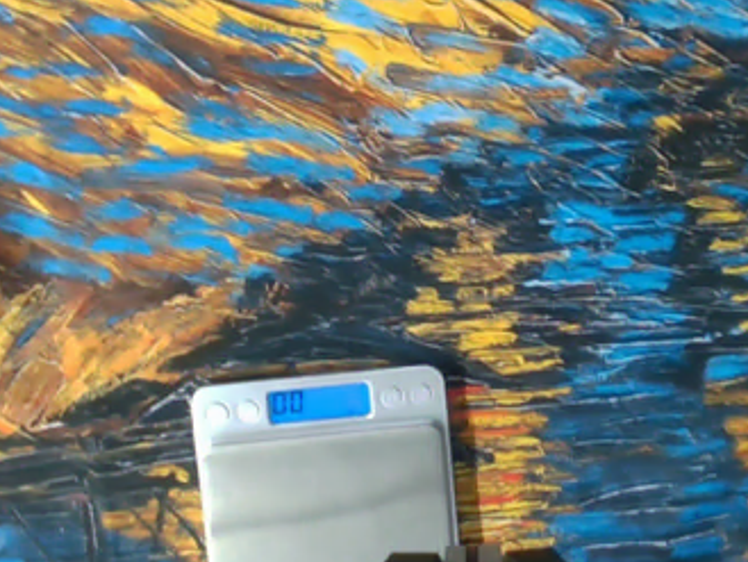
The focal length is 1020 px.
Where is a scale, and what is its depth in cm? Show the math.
Location: (326, 465)
Endpoints: (204, 508), (450, 481)
Span in pixels = √((450 - 204)² + (508 - 481)²) = 247 px
Physical span ≈ 10.3 cm
Depth = focal length · physical span / span in pixels = 1020 · 10.3 / 247 = 42.5 cm
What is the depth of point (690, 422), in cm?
44.3
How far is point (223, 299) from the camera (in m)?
0.432
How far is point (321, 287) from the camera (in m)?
0.434
